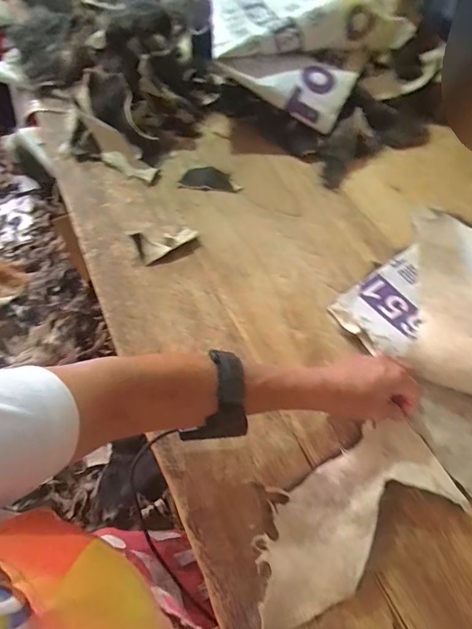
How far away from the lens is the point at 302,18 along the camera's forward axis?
27.57 inches

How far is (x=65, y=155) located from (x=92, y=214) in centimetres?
15.4

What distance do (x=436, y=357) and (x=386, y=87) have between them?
60.2 centimetres

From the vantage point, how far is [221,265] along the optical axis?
58.1 cm

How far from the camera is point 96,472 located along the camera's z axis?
1.300m

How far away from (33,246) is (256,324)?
5.460ft

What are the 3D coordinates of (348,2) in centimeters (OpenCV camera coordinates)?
(20.0, -55.6, 71.1)

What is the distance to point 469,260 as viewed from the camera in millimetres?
561

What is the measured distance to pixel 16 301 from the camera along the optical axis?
62.67 inches

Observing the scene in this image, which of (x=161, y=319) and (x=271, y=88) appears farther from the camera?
(x=271, y=88)

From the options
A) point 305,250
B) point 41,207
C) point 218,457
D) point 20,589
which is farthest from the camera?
point 41,207

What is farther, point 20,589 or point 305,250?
point 305,250

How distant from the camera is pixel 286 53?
72.8 cm

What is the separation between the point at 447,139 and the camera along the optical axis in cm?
75.9

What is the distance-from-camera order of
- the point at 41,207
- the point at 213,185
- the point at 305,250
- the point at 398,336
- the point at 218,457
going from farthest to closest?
the point at 41,207, the point at 213,185, the point at 305,250, the point at 398,336, the point at 218,457

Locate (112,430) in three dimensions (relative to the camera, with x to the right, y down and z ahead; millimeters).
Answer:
(-97, 91, 314)

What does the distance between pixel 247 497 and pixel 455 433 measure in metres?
0.238

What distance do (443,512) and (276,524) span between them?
0.559 feet

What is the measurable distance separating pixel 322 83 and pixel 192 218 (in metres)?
0.346

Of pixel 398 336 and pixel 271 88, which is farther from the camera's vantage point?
pixel 271 88

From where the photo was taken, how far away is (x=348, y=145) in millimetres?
719

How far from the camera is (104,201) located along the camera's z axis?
670 millimetres

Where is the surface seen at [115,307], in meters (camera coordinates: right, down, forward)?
(-0.163, -0.010, 0.540)
